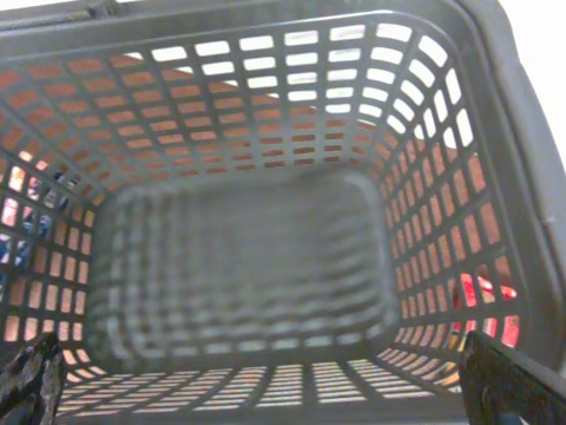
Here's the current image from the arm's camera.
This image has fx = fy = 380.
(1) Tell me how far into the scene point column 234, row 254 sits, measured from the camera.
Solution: around 18.2 in
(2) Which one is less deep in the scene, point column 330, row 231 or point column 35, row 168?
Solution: point column 35, row 168
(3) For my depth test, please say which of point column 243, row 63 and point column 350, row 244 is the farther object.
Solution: point column 350, row 244
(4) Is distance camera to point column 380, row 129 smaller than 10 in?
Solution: no
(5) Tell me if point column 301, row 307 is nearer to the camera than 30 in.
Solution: yes
